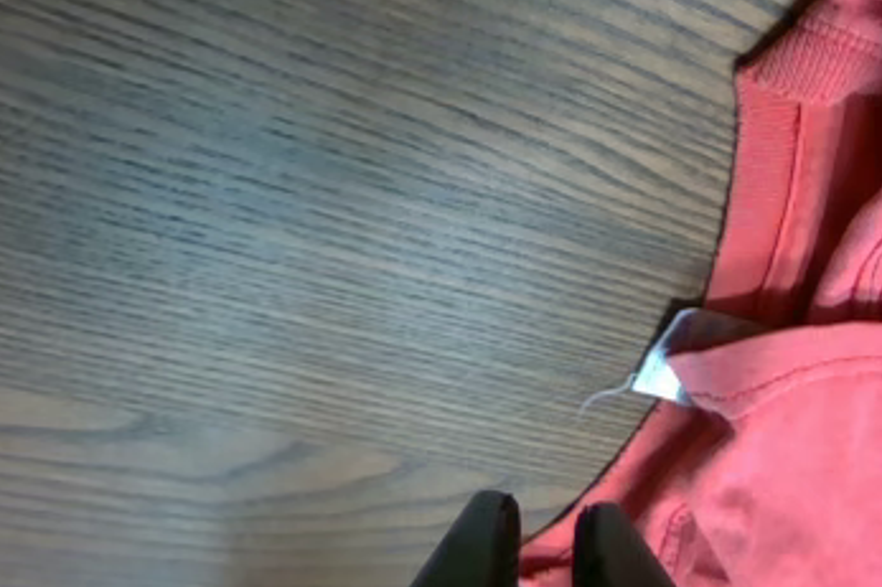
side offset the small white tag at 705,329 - 0.040 metres to the right
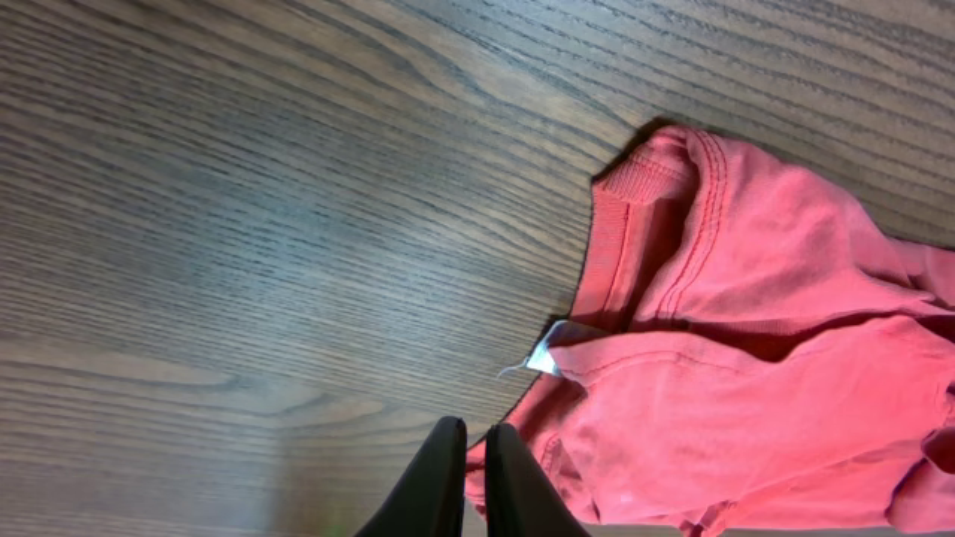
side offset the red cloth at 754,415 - 0.149 metres to the right
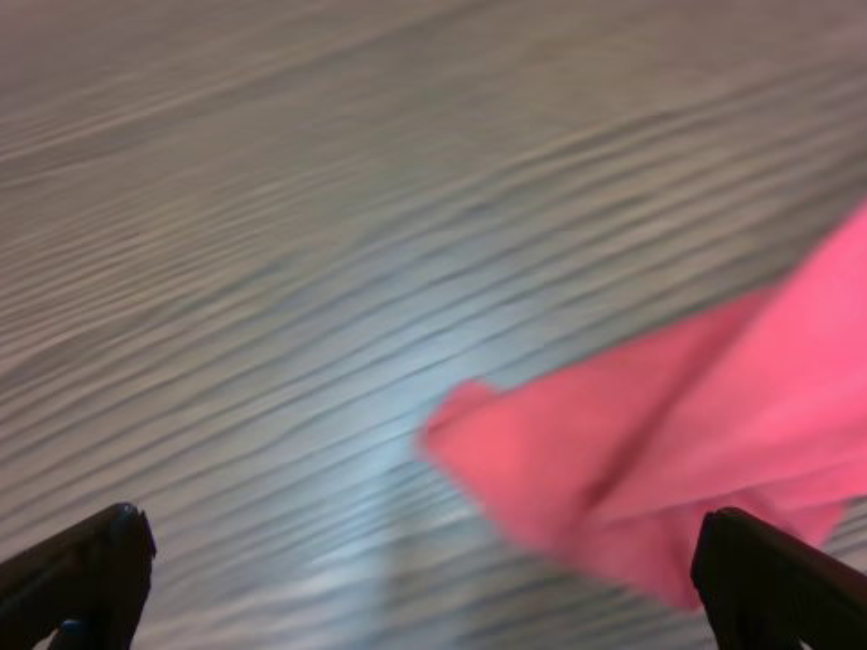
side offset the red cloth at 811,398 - 0.136 metres to the right
